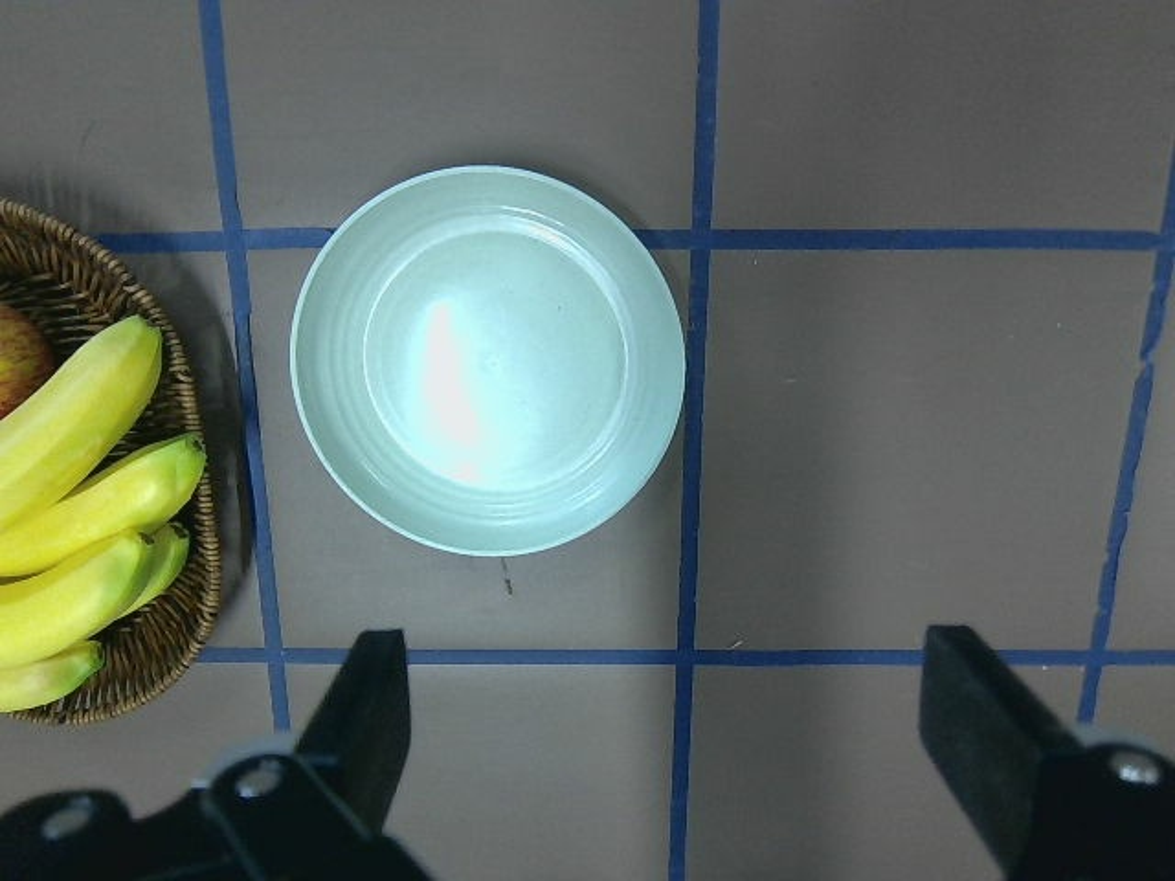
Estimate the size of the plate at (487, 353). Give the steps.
Real size ≈ 19.7 cm
Edge pixels: (290, 361), (683, 361)
Size in pixels = 683 - 290 = 393 px
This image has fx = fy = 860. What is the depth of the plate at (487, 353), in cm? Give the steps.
Distance from the camera = focal length × real size / size in pixels = 860 × 19.7 / 393 = 43.1 cm
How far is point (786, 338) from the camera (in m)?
0.452
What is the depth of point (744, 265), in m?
0.442
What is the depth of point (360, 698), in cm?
11.9
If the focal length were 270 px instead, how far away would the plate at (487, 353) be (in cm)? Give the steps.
Distance from the camera = focal length × real size / size in pixels = 270 × 19.7 / 393 = 13.5 cm
